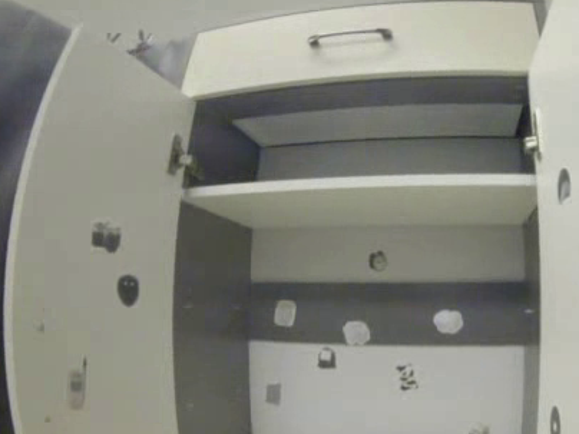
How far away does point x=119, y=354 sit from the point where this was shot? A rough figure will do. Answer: Roughly 0.45m.
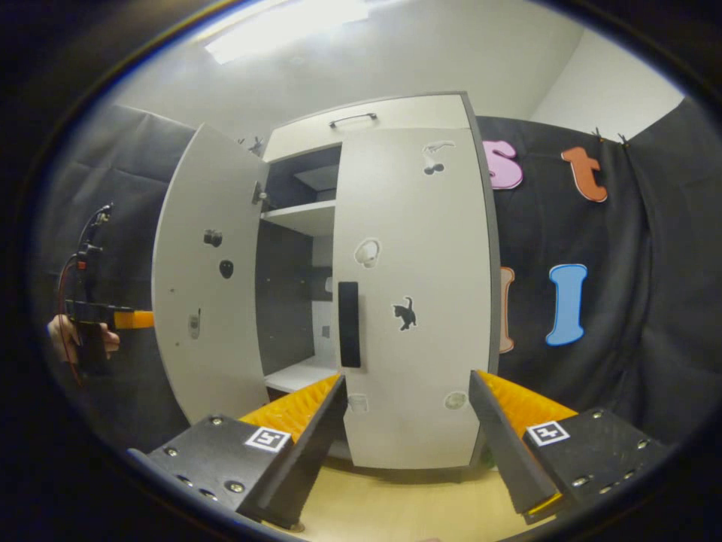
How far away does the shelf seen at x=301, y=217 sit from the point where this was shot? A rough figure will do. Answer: Roughly 0.54m.
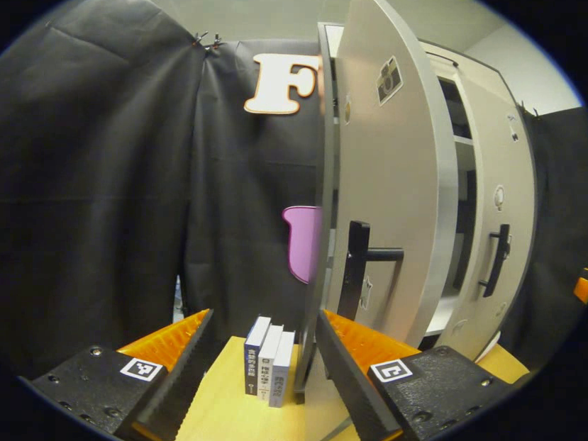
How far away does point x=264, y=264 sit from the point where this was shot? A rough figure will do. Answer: Roughly 0.76m.
